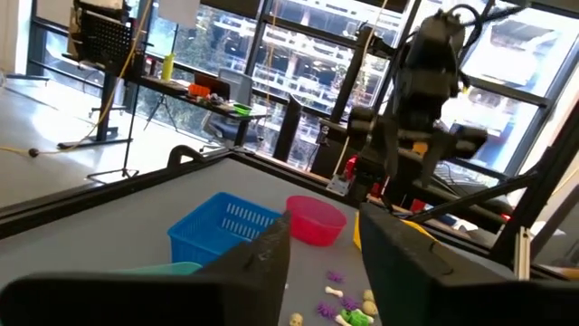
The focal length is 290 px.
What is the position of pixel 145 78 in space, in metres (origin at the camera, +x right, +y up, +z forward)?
(-1.057, 0.631, 2.097)

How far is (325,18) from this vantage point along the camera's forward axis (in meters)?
2.950

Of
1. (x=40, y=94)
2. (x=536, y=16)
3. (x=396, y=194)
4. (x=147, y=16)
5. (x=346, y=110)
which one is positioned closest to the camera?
(x=396, y=194)

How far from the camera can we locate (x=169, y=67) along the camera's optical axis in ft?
8.031

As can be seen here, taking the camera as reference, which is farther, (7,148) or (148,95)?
(148,95)

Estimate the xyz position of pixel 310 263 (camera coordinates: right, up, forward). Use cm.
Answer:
(2.8, -14.9, 44.6)

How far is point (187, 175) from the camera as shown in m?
0.614

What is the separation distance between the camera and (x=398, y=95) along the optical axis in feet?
1.403

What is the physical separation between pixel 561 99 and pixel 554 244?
2091mm

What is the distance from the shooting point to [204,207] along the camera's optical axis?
0.402 m

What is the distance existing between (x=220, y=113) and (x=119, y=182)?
1.616 m

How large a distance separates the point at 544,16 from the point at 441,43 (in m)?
3.248

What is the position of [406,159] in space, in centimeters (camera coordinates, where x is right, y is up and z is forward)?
(40.8, 2.2, 104.1)

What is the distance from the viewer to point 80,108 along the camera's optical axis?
3073 mm

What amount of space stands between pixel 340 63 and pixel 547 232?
2.277 m

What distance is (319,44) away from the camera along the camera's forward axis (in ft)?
9.820

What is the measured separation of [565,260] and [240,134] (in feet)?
6.806

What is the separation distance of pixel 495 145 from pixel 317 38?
208.0 centimetres

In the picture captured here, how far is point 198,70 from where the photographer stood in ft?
10.683

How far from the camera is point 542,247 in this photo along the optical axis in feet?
4.039

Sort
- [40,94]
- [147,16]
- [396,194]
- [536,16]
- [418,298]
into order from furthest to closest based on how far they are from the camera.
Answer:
[40,94] → [536,16] → [147,16] → [396,194] → [418,298]

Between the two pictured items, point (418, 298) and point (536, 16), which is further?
point (536, 16)

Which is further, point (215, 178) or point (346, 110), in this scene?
point (346, 110)
